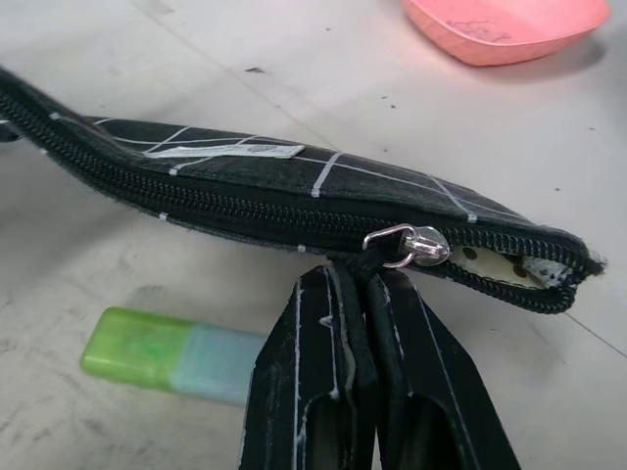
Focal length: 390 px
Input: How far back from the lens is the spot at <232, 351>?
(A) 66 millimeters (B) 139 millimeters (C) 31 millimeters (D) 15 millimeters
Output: B
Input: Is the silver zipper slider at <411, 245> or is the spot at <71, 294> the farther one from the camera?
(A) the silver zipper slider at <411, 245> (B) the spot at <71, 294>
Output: B
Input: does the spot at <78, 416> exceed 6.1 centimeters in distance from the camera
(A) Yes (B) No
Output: A
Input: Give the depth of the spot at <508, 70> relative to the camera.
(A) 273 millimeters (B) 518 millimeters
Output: A
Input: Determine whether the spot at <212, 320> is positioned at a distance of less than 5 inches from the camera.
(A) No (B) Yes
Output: A
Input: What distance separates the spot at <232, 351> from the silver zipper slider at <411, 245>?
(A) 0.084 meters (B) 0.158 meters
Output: A
